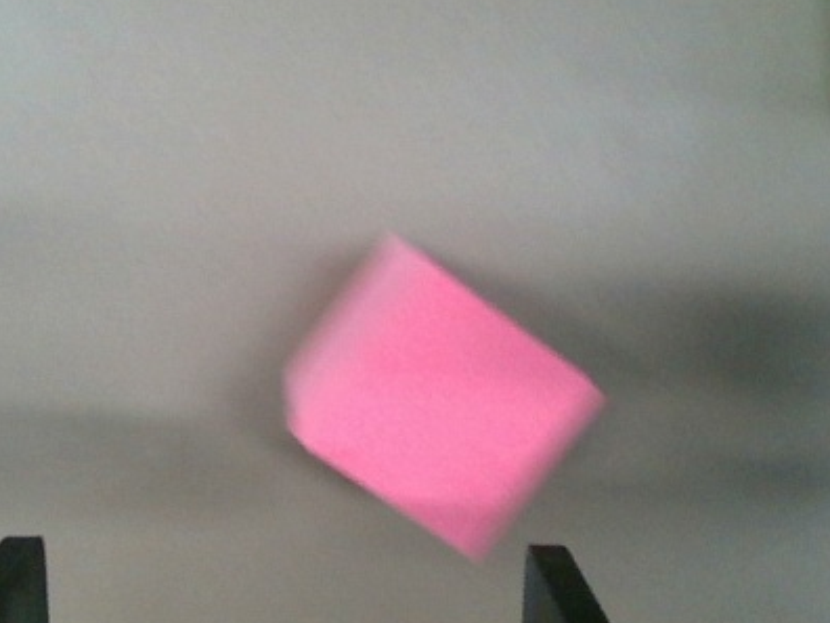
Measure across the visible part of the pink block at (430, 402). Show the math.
Real size ≈ 5.8 cm
Endpoints: (368, 488), (497, 313)
Size in the image = sqrt((497 - 368)^2 + (488 - 313)^2) = 217 px
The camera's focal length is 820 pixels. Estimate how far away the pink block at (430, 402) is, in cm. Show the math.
Depth = focal length * real size / size in the image = 820 * 5.8 / 217 = 21.9 cm
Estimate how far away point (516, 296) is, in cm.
27.7
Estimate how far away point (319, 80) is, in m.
0.263
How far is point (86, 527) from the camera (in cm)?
27.5
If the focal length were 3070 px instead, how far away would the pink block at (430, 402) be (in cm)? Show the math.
Depth = focal length * real size / size in the image = 3070 * 5.8 / 217 = 82.1 cm
